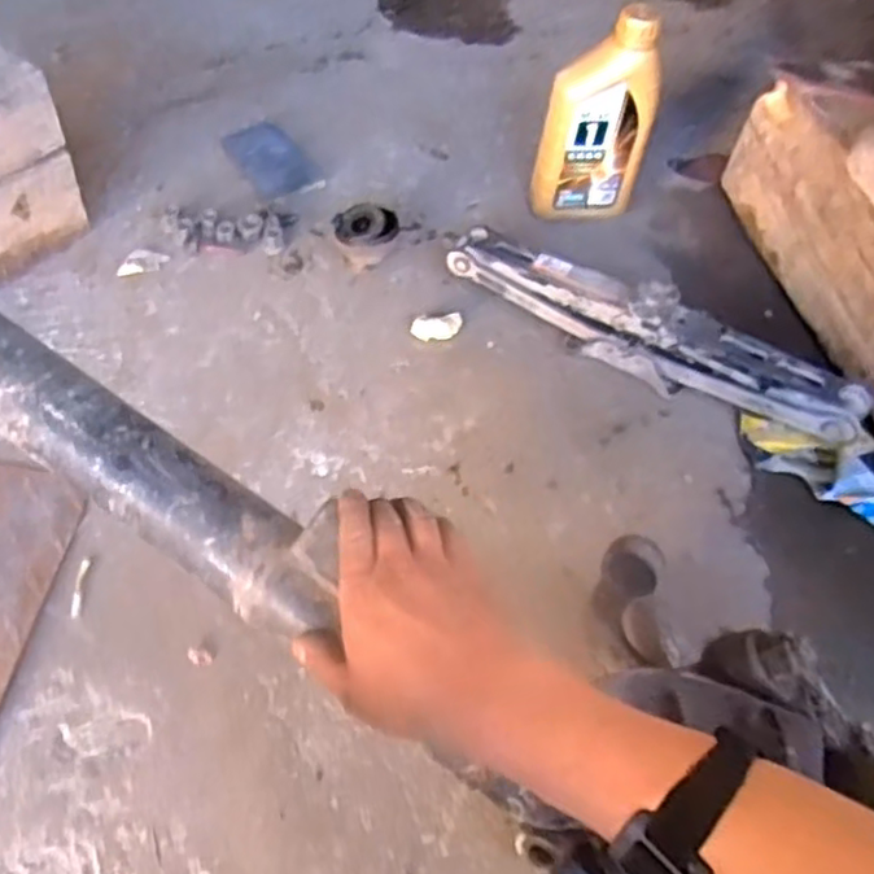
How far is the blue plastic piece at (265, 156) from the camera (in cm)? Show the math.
Edge pixels: (221, 139), (322, 180)
True size ≈ 13.3 cm
Size in the image = sqrt((322 - 221)^2 + (180 - 139)^2) = 109 px
Focal length ≈ 840 px
Depth = focal length * true size / size in the image = 840 * 13.3 / 109 = 102.5 cm
